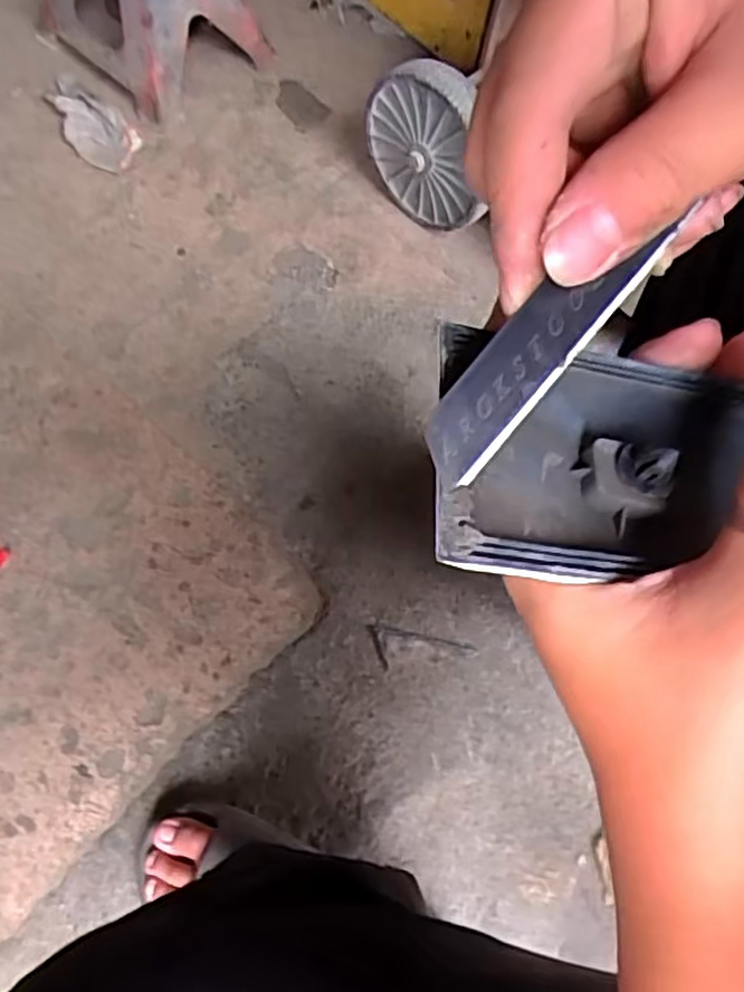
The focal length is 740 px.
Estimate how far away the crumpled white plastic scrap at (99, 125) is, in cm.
102.8
